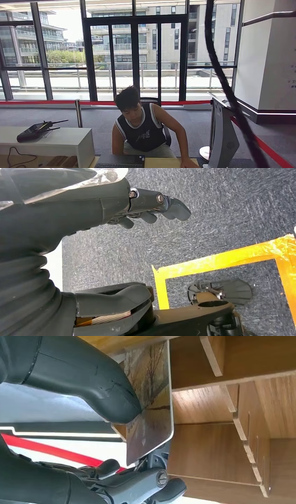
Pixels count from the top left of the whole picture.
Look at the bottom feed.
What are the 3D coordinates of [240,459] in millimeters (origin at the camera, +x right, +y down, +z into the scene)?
(84, 36, 211)

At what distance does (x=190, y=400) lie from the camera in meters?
0.221

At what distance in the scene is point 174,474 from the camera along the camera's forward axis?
0.774 ft

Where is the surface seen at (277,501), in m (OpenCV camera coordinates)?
(0.116, 0.073, 0.206)

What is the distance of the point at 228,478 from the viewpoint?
0.209 m

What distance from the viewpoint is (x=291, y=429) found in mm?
208

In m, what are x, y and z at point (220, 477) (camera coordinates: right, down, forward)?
(0.066, 0.052, 0.213)

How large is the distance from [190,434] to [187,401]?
40mm

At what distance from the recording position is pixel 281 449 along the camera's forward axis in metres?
0.219

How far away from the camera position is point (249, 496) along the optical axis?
0.219 m

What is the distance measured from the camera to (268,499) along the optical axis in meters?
0.210

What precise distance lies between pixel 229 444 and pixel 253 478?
0.121 feet

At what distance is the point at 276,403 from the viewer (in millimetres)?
190

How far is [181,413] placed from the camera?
24.0 centimetres
